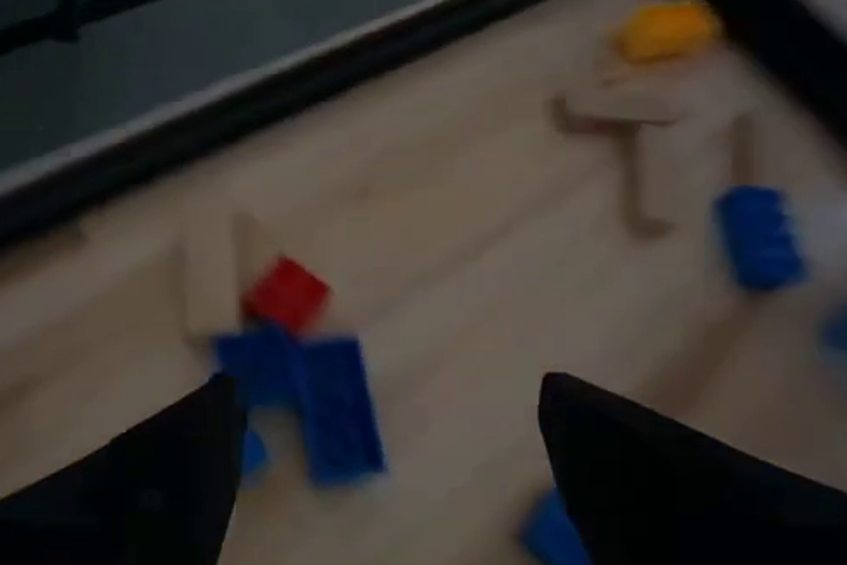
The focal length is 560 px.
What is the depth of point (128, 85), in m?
1.334
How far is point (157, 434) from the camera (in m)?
0.076
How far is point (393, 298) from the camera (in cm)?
30.1
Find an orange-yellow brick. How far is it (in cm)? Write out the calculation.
Position in the image: (673, 28)
Edge pixels: (619, 38), (717, 20)
Apparent span = √((717 − 619)² + (38 − 20)²) = 100 px
Actual span ≈ 7.3 cm
Distance = focal length × actual span ÷ apparent span = 560 × 7.3 ÷ 100 = 40.9 cm
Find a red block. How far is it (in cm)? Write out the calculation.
Position in the image: (286, 298)
Edge pixels: (261, 279), (316, 319)
Apparent span = √((316 − 261)² + (319 − 279)²) = 68 px
Actual span ≈ 3.2 cm
Distance = focal length × actual span ÷ apparent span = 560 × 3.2 ÷ 68 = 26.4 cm
